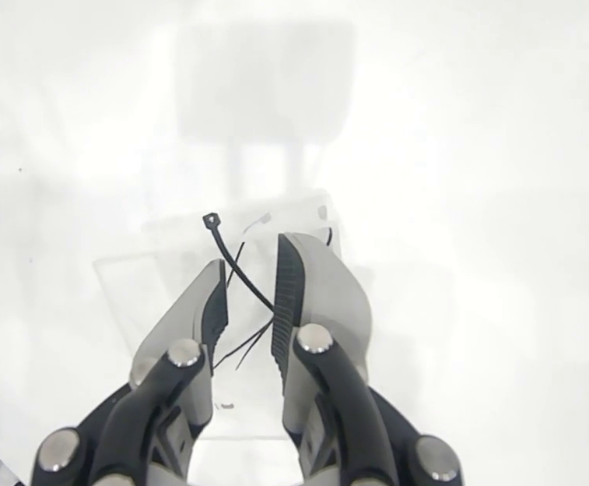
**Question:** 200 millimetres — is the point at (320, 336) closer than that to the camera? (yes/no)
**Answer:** yes

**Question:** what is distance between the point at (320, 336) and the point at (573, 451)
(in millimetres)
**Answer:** Looks like 176 millimetres.

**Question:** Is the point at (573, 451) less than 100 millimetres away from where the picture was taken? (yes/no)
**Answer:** no

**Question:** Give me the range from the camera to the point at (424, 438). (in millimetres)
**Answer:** 73 millimetres.

